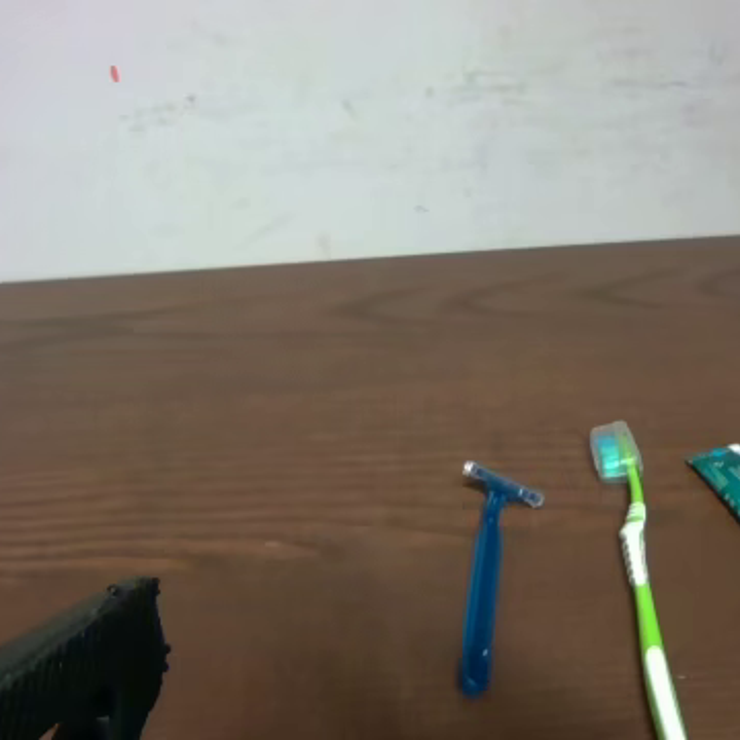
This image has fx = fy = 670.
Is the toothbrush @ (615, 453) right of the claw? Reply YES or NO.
YES
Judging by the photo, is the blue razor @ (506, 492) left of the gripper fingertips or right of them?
right
